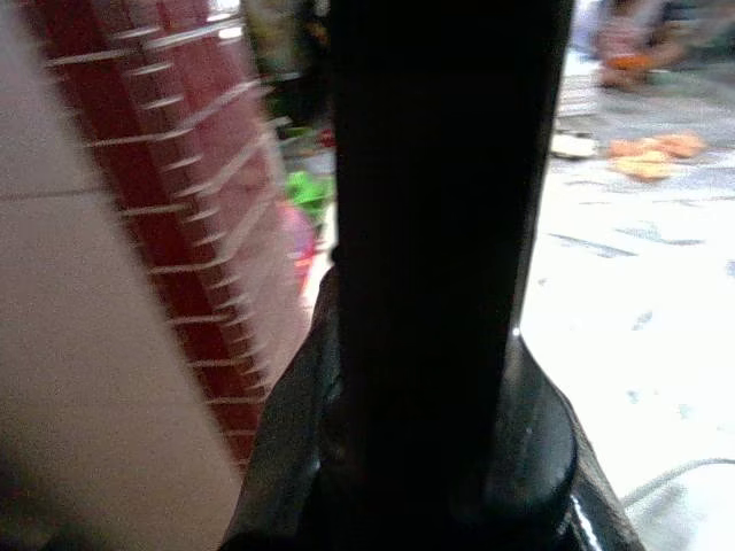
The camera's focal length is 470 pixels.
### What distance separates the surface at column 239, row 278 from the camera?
about 40.2 centimeters

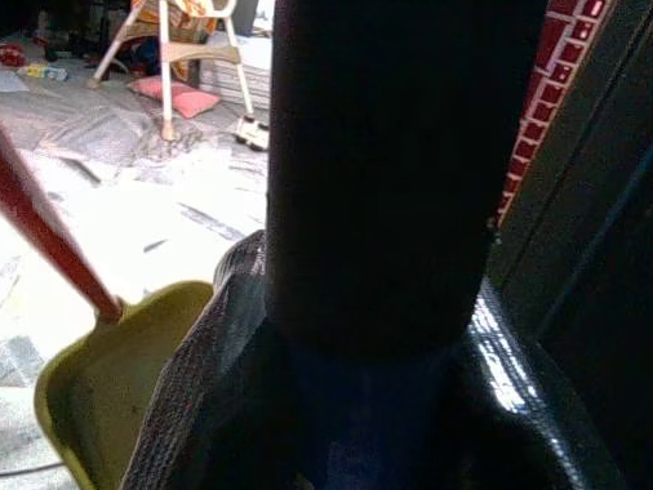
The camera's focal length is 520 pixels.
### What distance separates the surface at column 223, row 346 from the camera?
about 6.1 centimeters

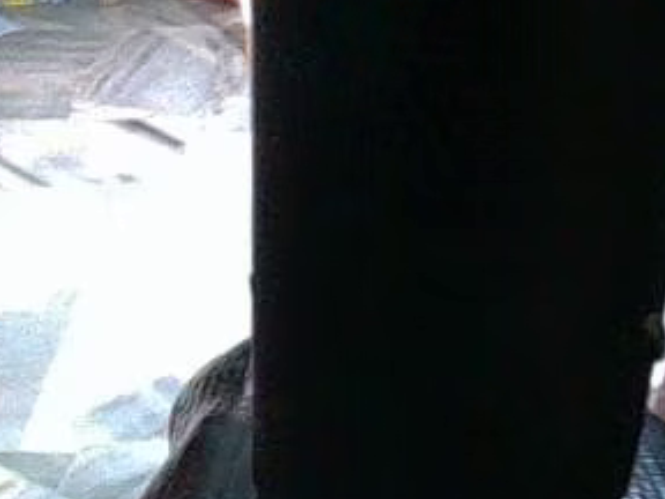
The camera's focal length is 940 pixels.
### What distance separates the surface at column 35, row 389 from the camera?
about 131.0 centimeters

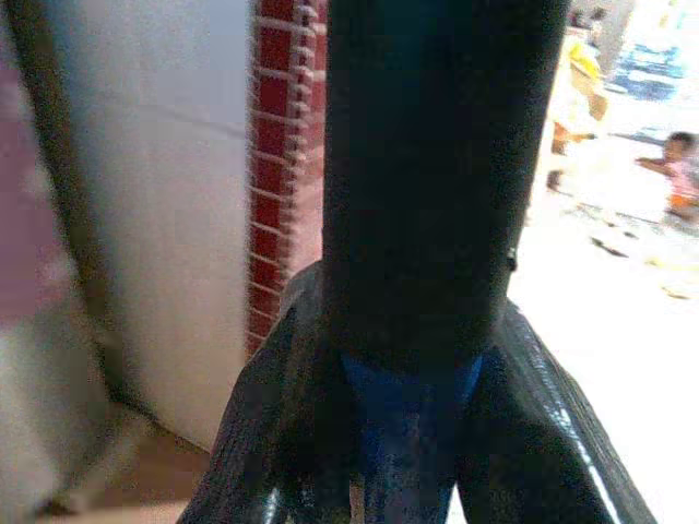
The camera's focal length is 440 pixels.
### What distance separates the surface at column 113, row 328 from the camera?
about 88.7 centimeters

